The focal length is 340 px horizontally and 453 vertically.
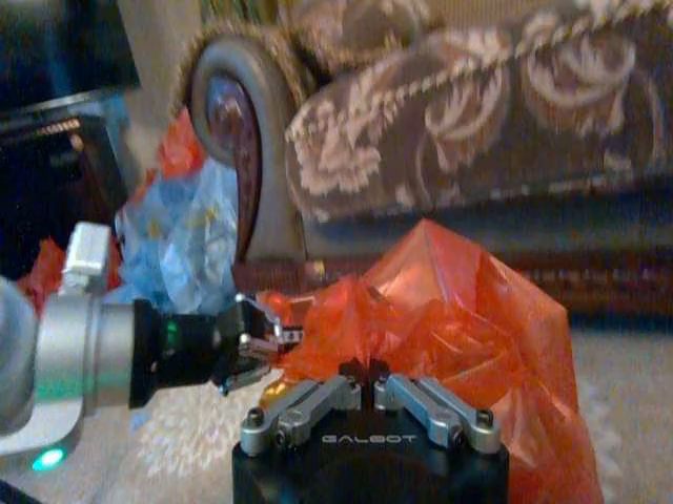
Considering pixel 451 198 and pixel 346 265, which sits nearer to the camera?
pixel 451 198

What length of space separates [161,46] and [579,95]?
2.25 metres

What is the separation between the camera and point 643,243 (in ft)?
1.86

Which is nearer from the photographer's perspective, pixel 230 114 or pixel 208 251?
pixel 230 114

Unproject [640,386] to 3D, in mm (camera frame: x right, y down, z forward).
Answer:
(503, 160, 568)

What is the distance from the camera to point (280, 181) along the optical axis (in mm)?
849

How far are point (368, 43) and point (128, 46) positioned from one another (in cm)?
172.2

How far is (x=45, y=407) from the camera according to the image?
23.6 centimetres

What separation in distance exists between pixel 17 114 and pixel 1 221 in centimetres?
38.6

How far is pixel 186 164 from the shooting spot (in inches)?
51.35

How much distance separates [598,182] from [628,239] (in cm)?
15.0

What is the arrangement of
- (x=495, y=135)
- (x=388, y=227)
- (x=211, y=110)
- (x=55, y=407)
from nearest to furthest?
(x=55, y=407), (x=495, y=135), (x=388, y=227), (x=211, y=110)

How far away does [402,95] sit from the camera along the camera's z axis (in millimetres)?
610

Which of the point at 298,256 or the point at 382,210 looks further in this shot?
the point at 298,256

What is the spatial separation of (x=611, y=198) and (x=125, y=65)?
7.239 ft

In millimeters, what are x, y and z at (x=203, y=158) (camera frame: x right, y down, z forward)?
(-519, -289, 1294)

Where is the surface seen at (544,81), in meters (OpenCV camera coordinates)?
(0.304, -0.199, 0.505)

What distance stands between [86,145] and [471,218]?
1.88 meters

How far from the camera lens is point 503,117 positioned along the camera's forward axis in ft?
1.76

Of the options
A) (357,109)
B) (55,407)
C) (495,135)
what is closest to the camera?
(55,407)

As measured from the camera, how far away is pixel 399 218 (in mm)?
745

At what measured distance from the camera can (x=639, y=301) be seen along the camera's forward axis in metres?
0.58

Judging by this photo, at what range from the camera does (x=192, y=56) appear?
2.768 feet
